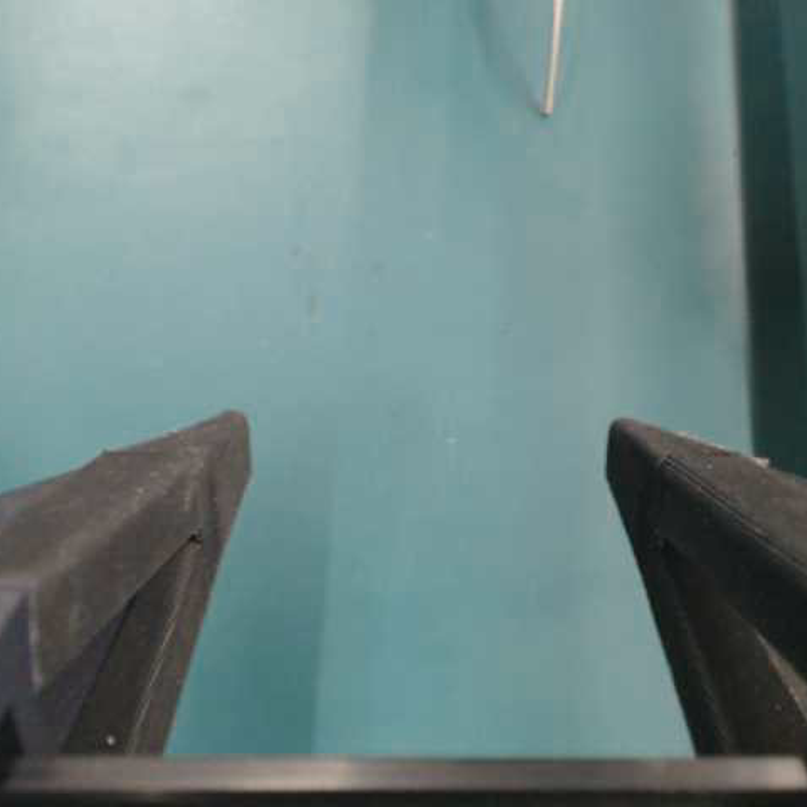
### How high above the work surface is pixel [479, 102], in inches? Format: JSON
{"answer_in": 0.0}

